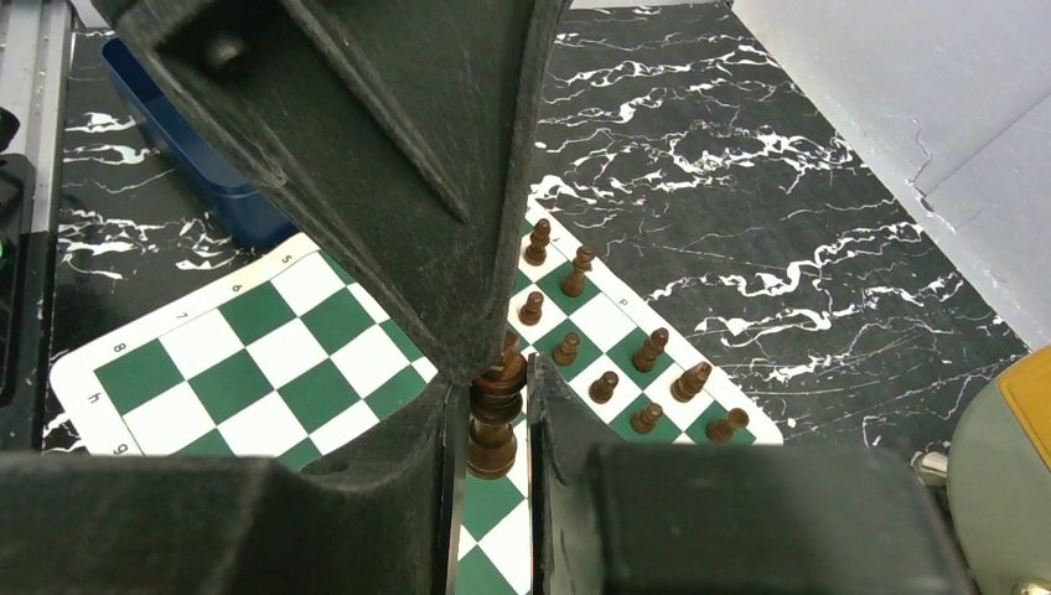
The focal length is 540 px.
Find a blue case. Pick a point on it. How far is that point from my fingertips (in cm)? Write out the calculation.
Where the fingertips would meet: at (498, 367), depth ~ 14.9 cm
Blue case: at (257, 226), depth ~ 36.5 cm
Ahead = object depth - fingertip depth = 36.5 - 14.9 = 21.6 cm
Right of the fingertips ~ -17.6 cm
Down from the fingertips ~ -7.0 cm
Straight-line distance = sqrt(ahead**2 + right**2 + down**2) = sqrt(21.6**2 + (-17.6)**2 + (-7.0)**2) = 28.7 cm
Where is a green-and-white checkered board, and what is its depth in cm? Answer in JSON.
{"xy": [198, 383], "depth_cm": 32.2}
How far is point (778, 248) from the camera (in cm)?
46.4
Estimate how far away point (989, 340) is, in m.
0.45
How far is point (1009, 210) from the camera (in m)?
0.47
